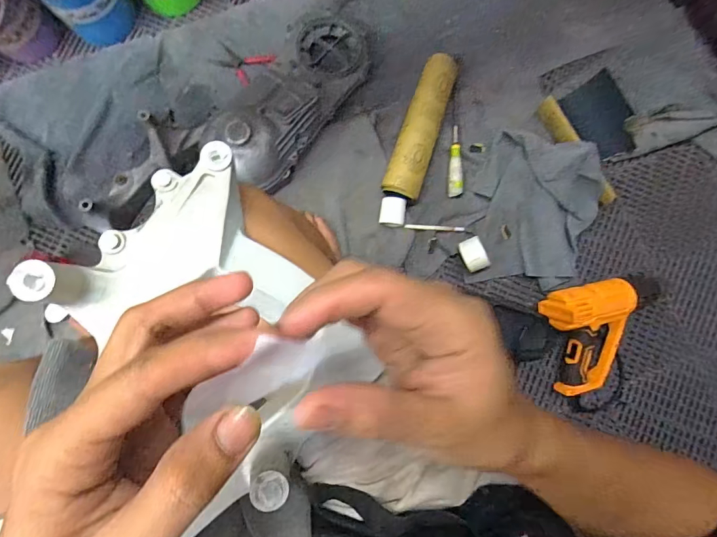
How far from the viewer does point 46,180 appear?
79.6 cm

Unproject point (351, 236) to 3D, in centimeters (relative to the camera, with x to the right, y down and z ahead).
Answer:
(-1.6, -6.5, 80.2)

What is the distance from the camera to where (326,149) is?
82.2 cm

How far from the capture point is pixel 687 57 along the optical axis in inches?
32.56

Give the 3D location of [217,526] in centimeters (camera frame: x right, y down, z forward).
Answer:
(-11.7, 21.3, 32.6)

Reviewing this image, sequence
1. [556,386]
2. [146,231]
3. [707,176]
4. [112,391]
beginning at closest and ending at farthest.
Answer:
1. [112,391]
2. [146,231]
3. [556,386]
4. [707,176]

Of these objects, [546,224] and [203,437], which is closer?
[203,437]

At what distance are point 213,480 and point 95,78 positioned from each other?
0.975 m

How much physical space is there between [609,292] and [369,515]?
0.597 m

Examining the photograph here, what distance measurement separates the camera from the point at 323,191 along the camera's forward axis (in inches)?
32.04

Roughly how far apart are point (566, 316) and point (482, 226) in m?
0.225

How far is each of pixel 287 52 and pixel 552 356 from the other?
79.3 cm

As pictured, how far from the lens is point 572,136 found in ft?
2.557

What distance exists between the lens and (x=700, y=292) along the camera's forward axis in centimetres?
85.5

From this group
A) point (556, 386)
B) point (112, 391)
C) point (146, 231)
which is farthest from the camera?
point (556, 386)

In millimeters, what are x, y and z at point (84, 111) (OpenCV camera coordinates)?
(-568, -326, 808)

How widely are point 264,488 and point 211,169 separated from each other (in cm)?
22.3

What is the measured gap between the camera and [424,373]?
167 millimetres

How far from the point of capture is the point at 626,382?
0.797 m

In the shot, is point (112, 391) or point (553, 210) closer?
point (112, 391)

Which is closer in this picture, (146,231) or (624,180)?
(146,231)

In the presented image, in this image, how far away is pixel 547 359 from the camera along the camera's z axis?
77.5cm

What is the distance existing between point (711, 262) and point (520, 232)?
0.393 meters
